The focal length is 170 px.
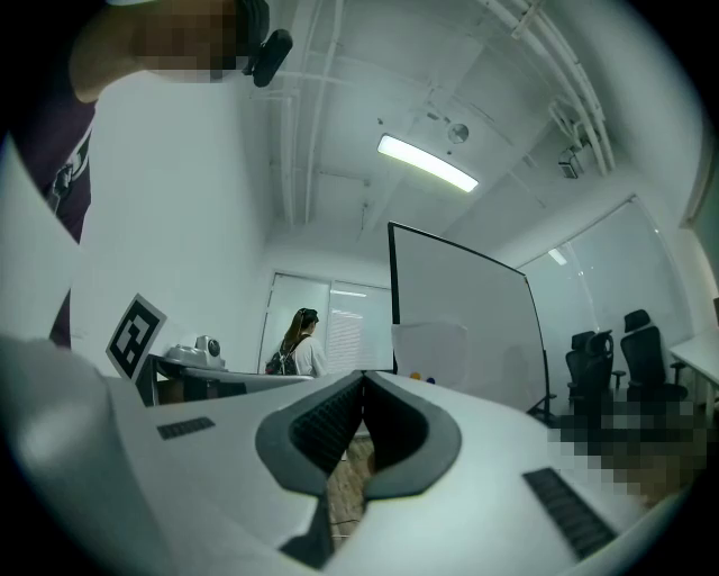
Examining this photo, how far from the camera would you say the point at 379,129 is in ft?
5.512

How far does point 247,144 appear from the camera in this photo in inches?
49.97

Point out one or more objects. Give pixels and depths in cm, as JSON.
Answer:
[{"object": "whiteboard", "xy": [461, 315], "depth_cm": 61.2}]

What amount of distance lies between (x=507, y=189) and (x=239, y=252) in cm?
403.6

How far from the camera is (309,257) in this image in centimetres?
281.8

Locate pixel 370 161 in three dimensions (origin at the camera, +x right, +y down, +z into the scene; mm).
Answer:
(120, -1799, 2098)

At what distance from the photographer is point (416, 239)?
692 mm

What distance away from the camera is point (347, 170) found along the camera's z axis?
223.3cm

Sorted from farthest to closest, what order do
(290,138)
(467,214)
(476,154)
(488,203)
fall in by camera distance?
1. (467,214)
2. (488,203)
3. (476,154)
4. (290,138)

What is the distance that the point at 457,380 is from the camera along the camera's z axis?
1.614ft

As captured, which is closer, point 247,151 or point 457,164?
point 247,151

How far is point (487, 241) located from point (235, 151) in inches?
145.44

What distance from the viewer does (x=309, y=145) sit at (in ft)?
5.514

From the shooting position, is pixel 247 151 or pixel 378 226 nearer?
pixel 247 151

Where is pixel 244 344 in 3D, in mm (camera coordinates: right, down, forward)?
(-1704, 834, 2108)

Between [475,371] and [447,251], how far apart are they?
20.85 inches

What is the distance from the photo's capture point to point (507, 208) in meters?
2.091

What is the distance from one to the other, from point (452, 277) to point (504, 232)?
8.495 feet
